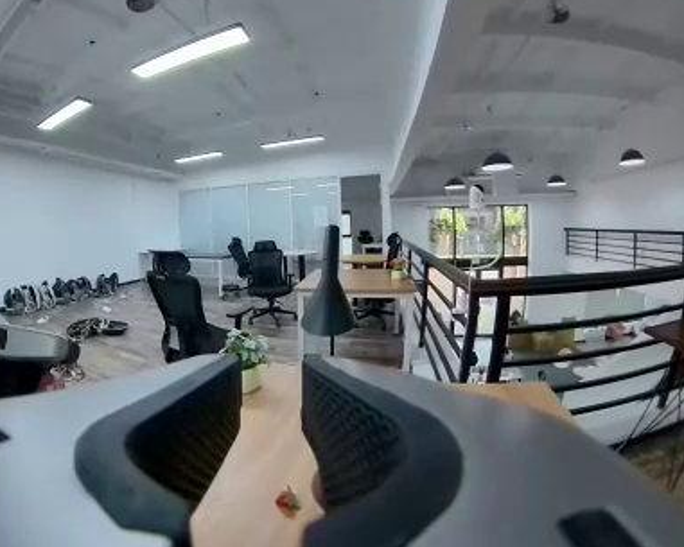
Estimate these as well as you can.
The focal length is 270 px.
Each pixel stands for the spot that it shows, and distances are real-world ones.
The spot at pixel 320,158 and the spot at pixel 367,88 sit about 1.83m from each other.
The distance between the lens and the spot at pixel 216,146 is 5.24m.
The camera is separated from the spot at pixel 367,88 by 3.96m.
